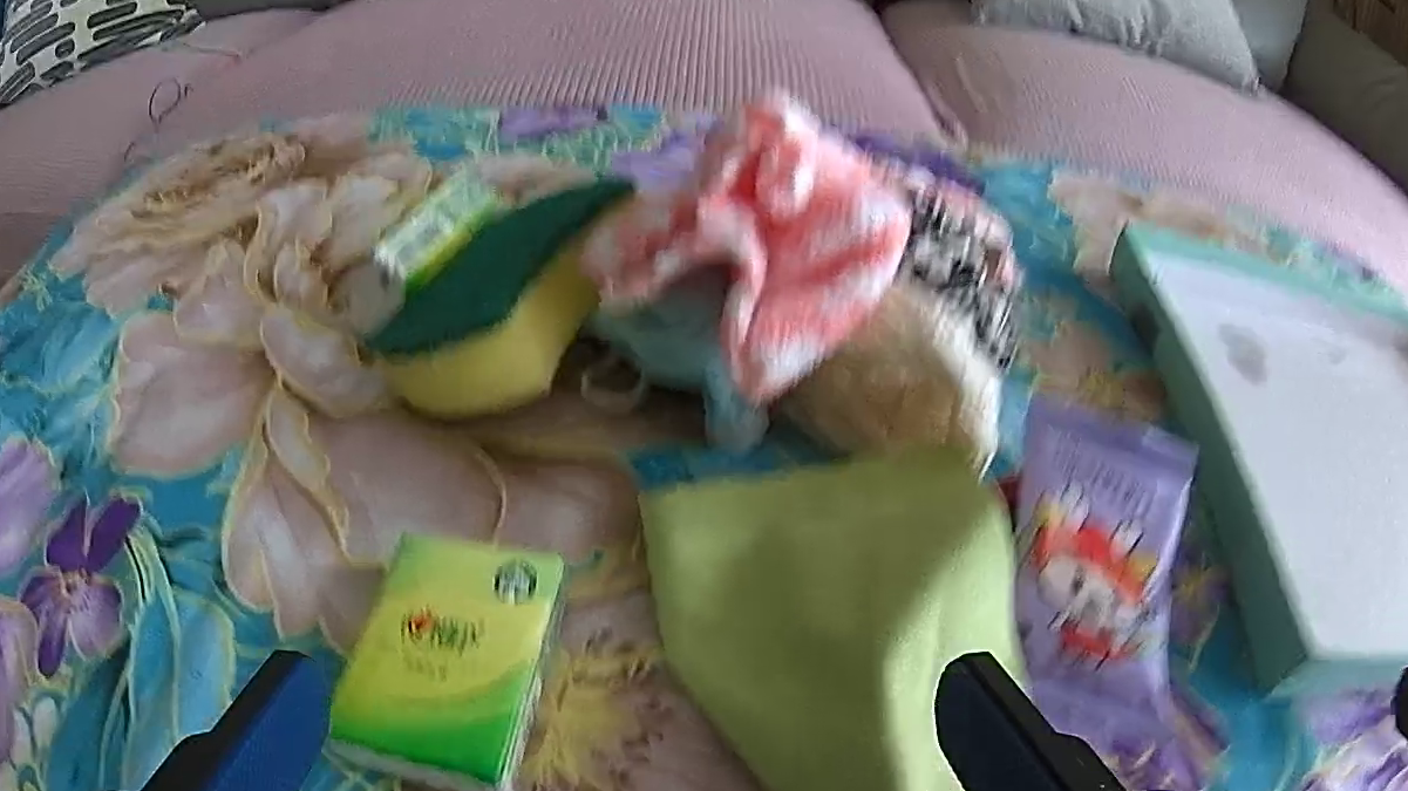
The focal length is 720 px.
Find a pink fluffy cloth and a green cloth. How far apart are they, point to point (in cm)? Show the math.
Pink fluffy cloth: at (809, 230), depth ≈ 17.0 cm
Green cloth: at (816, 600), depth ≈ 16.7 cm
Gap across the image ≈ 9.1 cm
Depth gap = 17.0 − 16.7 = 0.3 cm
Total distance = √(gap across the image² + depth gap²) = √(9.1² + 0.3²) = 9.1 cm
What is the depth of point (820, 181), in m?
0.163
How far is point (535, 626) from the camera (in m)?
0.173
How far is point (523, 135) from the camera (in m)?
0.395
